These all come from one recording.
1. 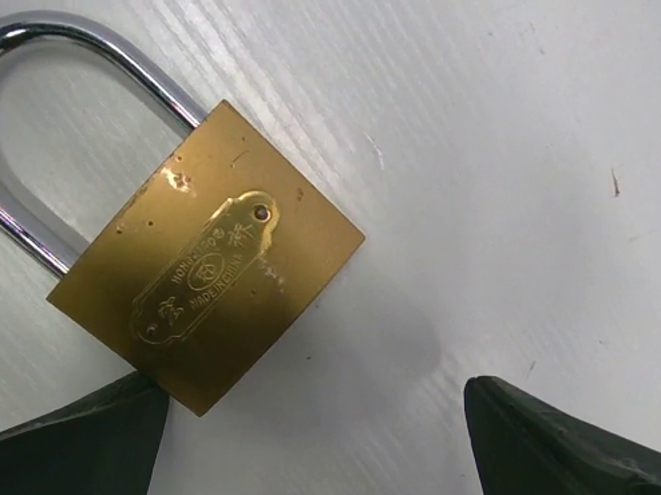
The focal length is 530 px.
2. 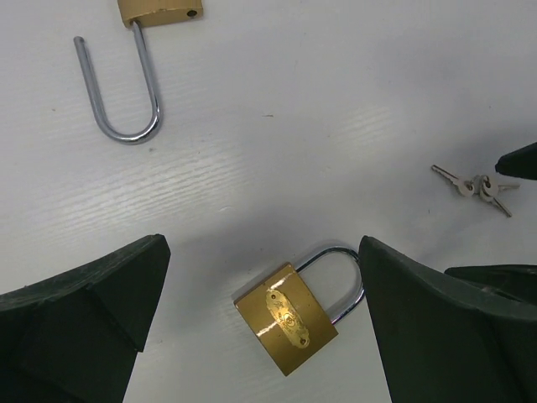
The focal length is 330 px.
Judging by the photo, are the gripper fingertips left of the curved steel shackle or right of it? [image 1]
Right.
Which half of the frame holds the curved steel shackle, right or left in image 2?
Left.
